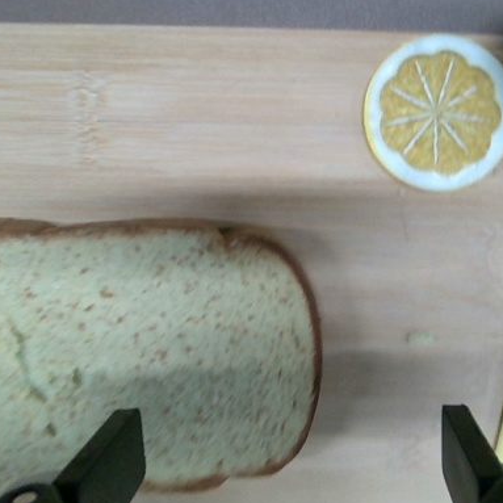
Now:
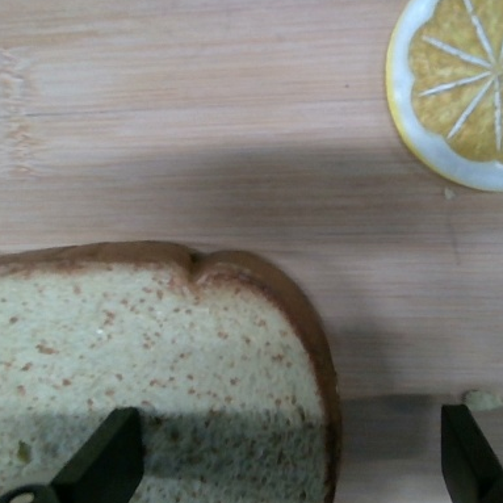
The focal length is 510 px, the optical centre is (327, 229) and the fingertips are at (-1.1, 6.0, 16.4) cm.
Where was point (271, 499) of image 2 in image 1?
[271, 407]
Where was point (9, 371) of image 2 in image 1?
[74, 311]
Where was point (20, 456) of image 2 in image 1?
[74, 380]
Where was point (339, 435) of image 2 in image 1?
[322, 358]
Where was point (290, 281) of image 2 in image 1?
[291, 250]
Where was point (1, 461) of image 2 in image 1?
[58, 385]
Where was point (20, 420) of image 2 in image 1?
[78, 351]
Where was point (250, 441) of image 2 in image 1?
[258, 363]
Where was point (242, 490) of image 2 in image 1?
[250, 401]
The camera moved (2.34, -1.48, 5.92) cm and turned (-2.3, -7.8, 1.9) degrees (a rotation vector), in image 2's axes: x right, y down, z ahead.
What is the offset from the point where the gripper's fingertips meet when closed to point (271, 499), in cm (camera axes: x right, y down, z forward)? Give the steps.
Same point in image 1: (271, 407)
Lens distortion: small
Without the rotation = (271, 407) rotated by (2.3, 7.8, -1.9) degrees = (346, 384)
Parallax in y = 384 − 499 = -115 px
Pixels from centre = 384 − 229 = 155 px
Depth = (focal length × move down − pixels from centre × move ahead) / parallax = (510 × (-1.48) − 155 × 5.92) / (-115) = (-754.8 − 917.6) / (-115) = -1672.4 / (-115) = 14.5 cm
Right of the camera = (x − centre x) × depth / focal length = (271 − 327) × 14.5 / 510 = -1.6 cm
Down from the camera = (y − centre y) × depth / focal length = (499 − 229) × 14.5 / 510 = 7.7 cm
From the fingertips = (right, down, depth) − fingertips = (-1.6, 7.7, 14.5) − (-1.1, 6.0, 16.4) = (-0.5, 1.7, -1.9) cm
Between the fingers? maybe
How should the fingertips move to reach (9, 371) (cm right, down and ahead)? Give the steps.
Same point in image 1: (74, 311)
Lens distortion: small
Without the rotation = (74, 311) rotated by (2.3, 7.8, -1.9) degrees = (159, 293)
Parallax in x = 159 − 9 = 150 px
Pixels from centre = 159 − 327 = -168 px
Depth = (focal length × move right − pixels from centre × move ahead) / parallax = (510 × 2.34 − (-168) × 5.92) / 150 = (1193.4 − (-994.56)) / 150 = 2187.96 / 150 = 14.6 cm
Right of the camera = (x − centre x) × depth / focal length = (9 − 327) × 14.6 / 510 = -9.1 cm
Down from the camera = (y − centre y) × depth / focal length = (371 − 229) × 14.6 / 510 = 4.1 cm
From the fingertips = (right, down, depth) − fingertips = (-9.1, 4.1, 14.6) − (-1.1, 6.0, 16.4) = (-8.0, -1.9, -1.8) cm
Between the fingers? no
